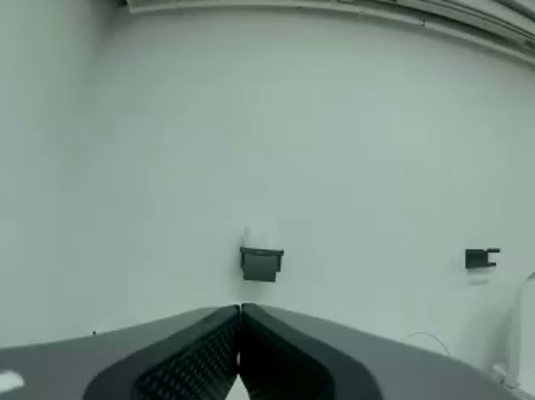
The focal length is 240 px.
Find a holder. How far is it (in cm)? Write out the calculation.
Position in the image: (260, 259)
Edges: (241, 263), (281, 266)
Size in the image = √((281 − 241)² + (266 − 263)²) = 40 px
True size ≈ 18.6 cm
Depth = focal length × true size ÷ size in the image = 240 × 18.6 ÷ 40 = 111.6 cm
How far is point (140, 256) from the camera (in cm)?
122.5
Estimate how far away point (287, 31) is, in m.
1.473
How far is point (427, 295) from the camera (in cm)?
108.0
